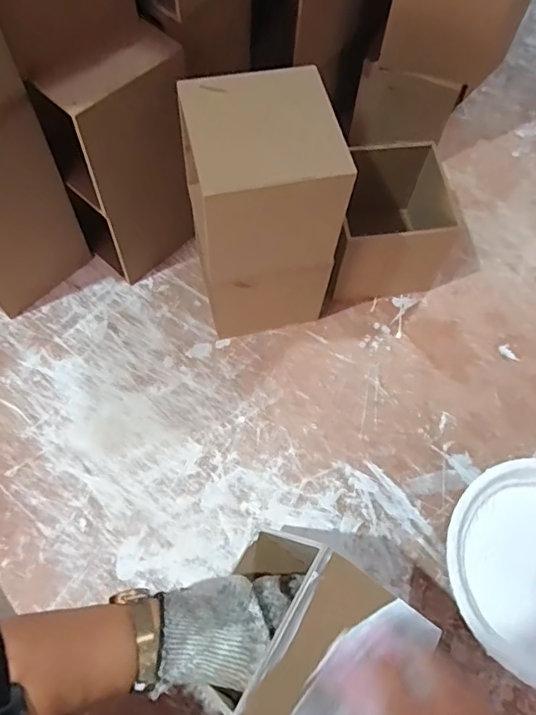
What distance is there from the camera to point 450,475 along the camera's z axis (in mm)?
510

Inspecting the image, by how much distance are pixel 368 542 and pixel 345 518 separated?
0.095 ft

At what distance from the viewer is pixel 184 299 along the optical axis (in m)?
0.577

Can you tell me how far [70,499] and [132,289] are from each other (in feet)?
0.739

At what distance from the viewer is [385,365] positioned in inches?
21.79

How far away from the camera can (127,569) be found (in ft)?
1.509

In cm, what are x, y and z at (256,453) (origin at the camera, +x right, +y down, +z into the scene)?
(-1.1, 9.1, 50.7)

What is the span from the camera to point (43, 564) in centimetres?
45.9

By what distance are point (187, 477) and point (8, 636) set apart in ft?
0.705

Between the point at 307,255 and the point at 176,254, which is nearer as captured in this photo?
the point at 307,255

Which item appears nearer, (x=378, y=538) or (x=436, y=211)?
(x=378, y=538)

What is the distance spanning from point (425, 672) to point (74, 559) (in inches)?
12.07

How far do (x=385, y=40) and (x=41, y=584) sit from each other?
619 mm

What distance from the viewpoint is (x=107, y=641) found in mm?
317

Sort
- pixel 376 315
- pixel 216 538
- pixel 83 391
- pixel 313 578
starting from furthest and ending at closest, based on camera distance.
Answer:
pixel 376 315 → pixel 83 391 → pixel 216 538 → pixel 313 578

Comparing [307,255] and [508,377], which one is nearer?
[307,255]

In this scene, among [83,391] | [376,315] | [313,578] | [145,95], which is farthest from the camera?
[376,315]

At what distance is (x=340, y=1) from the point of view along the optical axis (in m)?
0.528

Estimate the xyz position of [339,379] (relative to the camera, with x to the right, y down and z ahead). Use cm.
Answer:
(7.3, 2.2, 54.4)

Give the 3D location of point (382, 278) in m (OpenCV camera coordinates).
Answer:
(0.121, -0.083, 0.562)

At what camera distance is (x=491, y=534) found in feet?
1.492

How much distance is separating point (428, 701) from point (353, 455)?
253 millimetres

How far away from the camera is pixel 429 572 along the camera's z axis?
0.472m
